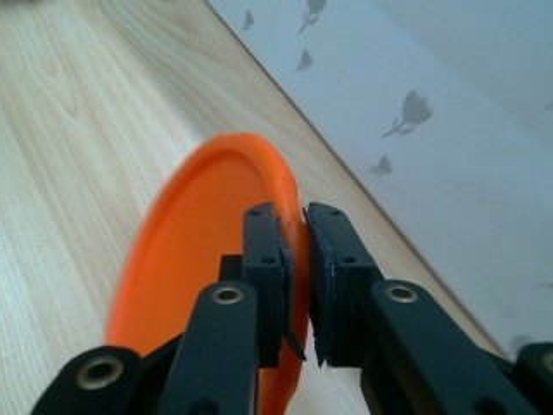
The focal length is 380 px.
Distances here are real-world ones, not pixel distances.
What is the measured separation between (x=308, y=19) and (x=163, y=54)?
13.7 centimetres

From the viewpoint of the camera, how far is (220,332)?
2.44 inches

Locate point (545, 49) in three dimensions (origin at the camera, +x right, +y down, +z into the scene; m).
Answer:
(0.100, -0.059, 0.144)

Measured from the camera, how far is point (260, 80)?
0.317 meters

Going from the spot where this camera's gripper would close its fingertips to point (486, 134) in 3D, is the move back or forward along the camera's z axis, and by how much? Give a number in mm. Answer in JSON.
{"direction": "forward", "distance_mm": 64}

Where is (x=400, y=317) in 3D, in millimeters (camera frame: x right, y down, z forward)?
(21, 19, 66)

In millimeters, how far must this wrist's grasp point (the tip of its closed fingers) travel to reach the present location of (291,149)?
179

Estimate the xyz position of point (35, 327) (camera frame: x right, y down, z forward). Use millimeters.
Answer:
(-130, 65, 195)

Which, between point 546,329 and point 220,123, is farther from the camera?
point 220,123

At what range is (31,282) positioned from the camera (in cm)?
20.7

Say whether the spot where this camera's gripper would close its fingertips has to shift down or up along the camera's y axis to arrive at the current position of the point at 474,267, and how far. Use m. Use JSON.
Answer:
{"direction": "down", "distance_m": 0.027}

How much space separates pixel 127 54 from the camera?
310mm

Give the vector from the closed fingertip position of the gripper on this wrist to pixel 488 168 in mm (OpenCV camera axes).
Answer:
(97, -25, 71)

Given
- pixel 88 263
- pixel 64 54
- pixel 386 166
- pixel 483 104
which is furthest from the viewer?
pixel 64 54

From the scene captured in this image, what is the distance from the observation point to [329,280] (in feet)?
0.263

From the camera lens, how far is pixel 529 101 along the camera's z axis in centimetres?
15.6

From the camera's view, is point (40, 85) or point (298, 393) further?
point (40, 85)

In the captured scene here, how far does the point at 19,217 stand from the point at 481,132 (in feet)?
0.858

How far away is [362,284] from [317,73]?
21.3 cm

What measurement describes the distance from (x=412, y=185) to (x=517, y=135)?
71 millimetres

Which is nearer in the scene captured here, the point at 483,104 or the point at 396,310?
the point at 396,310

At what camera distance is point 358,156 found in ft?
0.856

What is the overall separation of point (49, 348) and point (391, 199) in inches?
8.61

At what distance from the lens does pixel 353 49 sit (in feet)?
0.734

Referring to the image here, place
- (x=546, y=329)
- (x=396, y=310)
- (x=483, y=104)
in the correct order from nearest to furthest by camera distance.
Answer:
(x=396, y=310) → (x=483, y=104) → (x=546, y=329)

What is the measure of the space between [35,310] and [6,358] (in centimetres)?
2.6

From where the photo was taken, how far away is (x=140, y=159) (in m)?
0.259
